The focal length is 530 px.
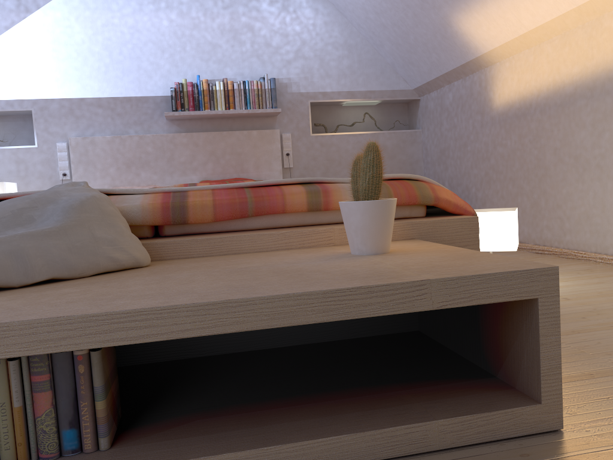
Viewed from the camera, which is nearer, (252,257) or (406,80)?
(252,257)

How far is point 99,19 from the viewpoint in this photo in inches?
164

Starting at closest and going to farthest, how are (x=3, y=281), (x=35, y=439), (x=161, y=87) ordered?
(x=35, y=439) → (x=3, y=281) → (x=161, y=87)

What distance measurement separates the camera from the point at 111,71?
4220mm

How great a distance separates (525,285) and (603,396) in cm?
38

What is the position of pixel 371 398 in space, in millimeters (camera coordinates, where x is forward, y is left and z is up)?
(1039, -127, -330)

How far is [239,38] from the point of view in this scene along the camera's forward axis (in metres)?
4.40

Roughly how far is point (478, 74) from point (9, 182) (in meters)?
3.39

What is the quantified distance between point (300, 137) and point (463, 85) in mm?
1385

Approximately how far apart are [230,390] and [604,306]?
1.40m

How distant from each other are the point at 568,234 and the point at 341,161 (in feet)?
6.96

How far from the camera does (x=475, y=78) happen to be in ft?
12.5

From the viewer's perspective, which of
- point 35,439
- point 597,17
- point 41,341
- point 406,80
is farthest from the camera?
point 406,80

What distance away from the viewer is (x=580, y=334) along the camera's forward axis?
1.55 metres

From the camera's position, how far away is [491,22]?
3.25 m

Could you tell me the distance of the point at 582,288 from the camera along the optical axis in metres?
2.16

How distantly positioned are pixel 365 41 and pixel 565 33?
204 centimetres

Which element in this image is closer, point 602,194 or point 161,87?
point 602,194

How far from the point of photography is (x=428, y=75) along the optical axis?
4337 mm

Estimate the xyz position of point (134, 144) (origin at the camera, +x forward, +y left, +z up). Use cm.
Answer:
(419, 135, 67)

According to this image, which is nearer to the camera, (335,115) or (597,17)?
(597,17)

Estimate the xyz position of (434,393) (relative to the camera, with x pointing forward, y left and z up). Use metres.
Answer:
(1.04, -0.25, -0.32)

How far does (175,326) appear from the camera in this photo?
82 centimetres
